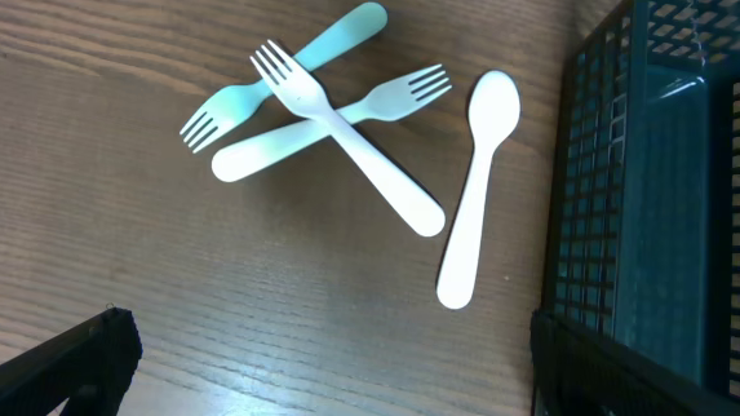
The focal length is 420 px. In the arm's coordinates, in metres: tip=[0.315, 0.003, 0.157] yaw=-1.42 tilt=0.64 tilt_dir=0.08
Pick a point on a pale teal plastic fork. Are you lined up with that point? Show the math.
Pale teal plastic fork: pixel (233, 104)
Where the gripper would land if it went straight down: (313, 287)
Offset right in the picture ≈ -0.053 m
Offset up in the picture ≈ 0.115 m
Picture right, in the arm's axes = (cos(yaw), sin(yaw)) = (cos(-1.42), sin(-1.42)) = (0.150, -0.989)
Picture up, in the arm's axes = (-sin(yaw), cos(yaw)) = (0.989, 0.150)
Move = offset right × picture right + offset up × picture up = -0.053 × (0.150, -0.989) + 0.115 × (0.989, 0.150) = (0.106, 0.070) m
New position = tip + move = (0.315, 0.003) + (0.106, 0.070) = (0.421, 0.073) m
Distance to move = √(0.106² + 0.070²) = 0.127 m
Lined up (within 0.02 m)? 0.127 ≥ 0.02, so no
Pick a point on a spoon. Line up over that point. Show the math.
Spoon: pixel (495, 100)
Where the gripper would land if it went straight down: (313, 287)
Offset right in the picture ≈ 0.120 m
Offset up in the picture ≈ 0.123 m
Picture right, in the arm's axes = (cos(yaw), sin(yaw)) = (cos(-1.42), sin(-1.42)) = (0.150, -0.989)
Picture up, in the arm's axes = (-sin(yaw), cos(yaw)) = (0.989, 0.150)
Move = offset right × picture right + offset up × picture up = 0.120 × (0.150, -0.989) + 0.123 × (0.989, 0.150) = (0.140, -0.100) m
New position = tip + move = (0.315, 0.003) + (0.140, -0.100) = (0.455, -0.097) m
Distance to move = √(0.140² + (-0.100)²) = 0.172 m
Lined up already (within 0.02 m)? 0.172 ≥ 0.02, so no
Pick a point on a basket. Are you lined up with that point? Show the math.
Basket: pixel (646, 297)
Where the gripper would land if it went straight down: (313, 287)
Offset right in the picture ≈ 0.211 m
Offset up in the picture ≈ -0.006 m
Picture right, in the arm's axes = (cos(yaw), sin(yaw)) = (cos(-1.42), sin(-1.42)) = (0.150, -0.989)
Picture up, in the arm's axes = (-sin(yaw), cos(yaw)) = (0.989, 0.150)
Move = offset right × picture right + offset up × picture up = 0.211 × (0.150, -0.989) + (-0.006) × (0.989, 0.150) = (0.026, -0.210) m
New position = tip + move = (0.315, 0.003) + (0.026, -0.210) = (0.341, -0.207) m
Distance to move = √(0.026² + (-0.210)²) = 0.212 m
Lined up (within 0.02 m)? 0.212 ≥ 0.02, so no
